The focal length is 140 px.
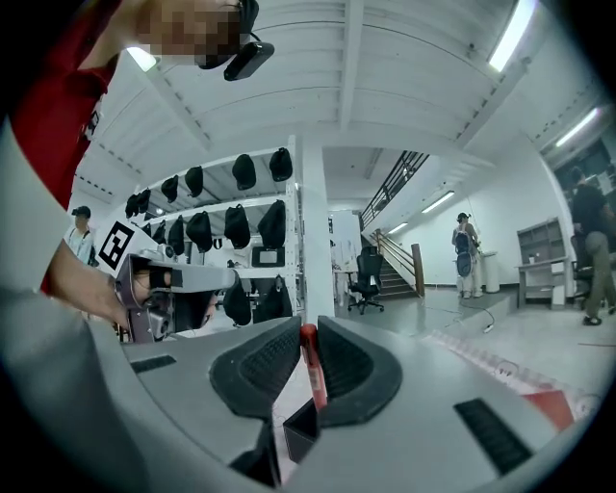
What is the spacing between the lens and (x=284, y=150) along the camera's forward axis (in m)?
0.855

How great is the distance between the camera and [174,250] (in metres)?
0.784

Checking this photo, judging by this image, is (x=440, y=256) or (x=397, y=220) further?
(x=397, y=220)

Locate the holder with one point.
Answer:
(300,428)

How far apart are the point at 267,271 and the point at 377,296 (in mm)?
3244

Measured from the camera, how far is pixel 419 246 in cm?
318.3

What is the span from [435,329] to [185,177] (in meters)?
2.875

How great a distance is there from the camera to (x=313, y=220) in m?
1.248

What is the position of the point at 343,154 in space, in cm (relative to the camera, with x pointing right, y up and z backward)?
(97.3, 265.0, -381.3)

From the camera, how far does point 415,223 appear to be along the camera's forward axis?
4435 millimetres

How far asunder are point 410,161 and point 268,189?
3845 mm

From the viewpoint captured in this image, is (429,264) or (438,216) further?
(429,264)

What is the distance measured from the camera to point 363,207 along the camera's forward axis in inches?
244.67

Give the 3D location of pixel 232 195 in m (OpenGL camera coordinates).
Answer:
(-0.871, 0.548, -1.474)

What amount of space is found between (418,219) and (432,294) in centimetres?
258.3

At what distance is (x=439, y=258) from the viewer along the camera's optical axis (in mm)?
3448

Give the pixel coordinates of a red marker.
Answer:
(309, 362)

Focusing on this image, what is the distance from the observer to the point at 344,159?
399.8 cm

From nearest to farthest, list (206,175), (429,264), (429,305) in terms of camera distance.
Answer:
(206,175), (429,305), (429,264)
